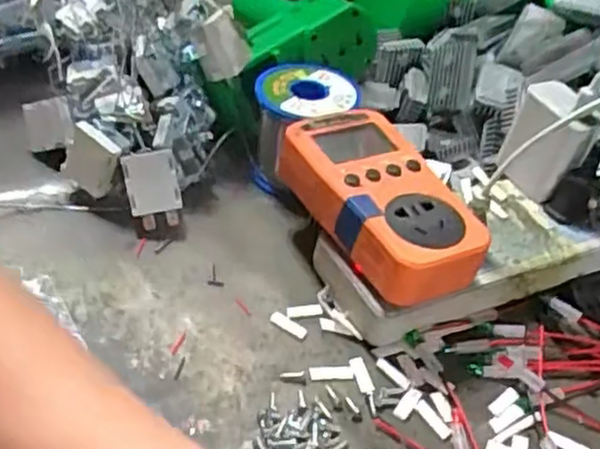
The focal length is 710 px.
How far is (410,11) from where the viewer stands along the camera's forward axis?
59.9 cm

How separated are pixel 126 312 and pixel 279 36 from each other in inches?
8.56

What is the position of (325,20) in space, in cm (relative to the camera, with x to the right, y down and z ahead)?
(1.6, -13.3, 49.2)

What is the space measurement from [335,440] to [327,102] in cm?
21.1

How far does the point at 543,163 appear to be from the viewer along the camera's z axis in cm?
44.0

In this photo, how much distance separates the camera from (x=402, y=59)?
1.828 feet

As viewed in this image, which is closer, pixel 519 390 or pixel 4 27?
pixel 519 390

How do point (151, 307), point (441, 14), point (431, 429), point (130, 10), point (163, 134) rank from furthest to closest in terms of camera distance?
point (441, 14), point (130, 10), point (163, 134), point (151, 307), point (431, 429)

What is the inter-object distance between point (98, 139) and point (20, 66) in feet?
0.514

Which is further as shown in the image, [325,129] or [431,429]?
[325,129]

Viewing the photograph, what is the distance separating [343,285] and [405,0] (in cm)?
28.4

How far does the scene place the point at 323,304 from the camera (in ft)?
1.322

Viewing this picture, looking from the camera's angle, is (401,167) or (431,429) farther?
(401,167)

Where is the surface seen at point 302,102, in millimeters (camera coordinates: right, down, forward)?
(1, -72, 442)

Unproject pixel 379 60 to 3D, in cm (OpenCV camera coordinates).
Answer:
(5.9, -12.1, 55.7)

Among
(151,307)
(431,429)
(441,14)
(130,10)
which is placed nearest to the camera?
(431,429)

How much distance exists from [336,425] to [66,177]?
233 millimetres

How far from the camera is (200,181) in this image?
0.460 m

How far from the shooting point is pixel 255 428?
0.340 metres

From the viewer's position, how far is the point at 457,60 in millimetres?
538

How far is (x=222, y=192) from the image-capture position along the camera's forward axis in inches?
18.57

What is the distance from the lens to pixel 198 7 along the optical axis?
1.557 ft
